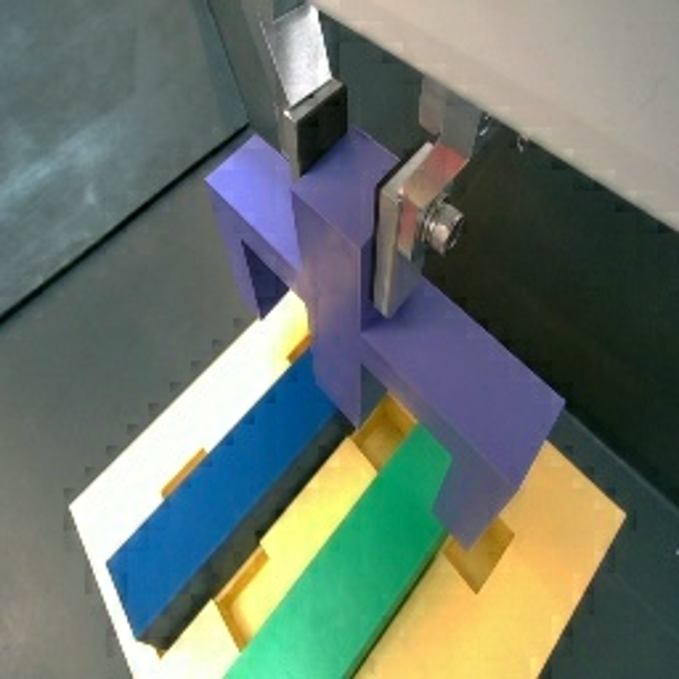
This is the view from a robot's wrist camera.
Input: In terms of distance to the camera, which is greater: point x=372, y=489 or point x=64, y=598?
Output: Point x=64, y=598 is deeper.
Input: Say which is more distant from the camera: point x=489, y=645 or point x=303, y=104.
Output: point x=489, y=645
Input: Checking: how far is point x=213, y=385 from my camera right now?
Output: I'd say 28.5 cm.
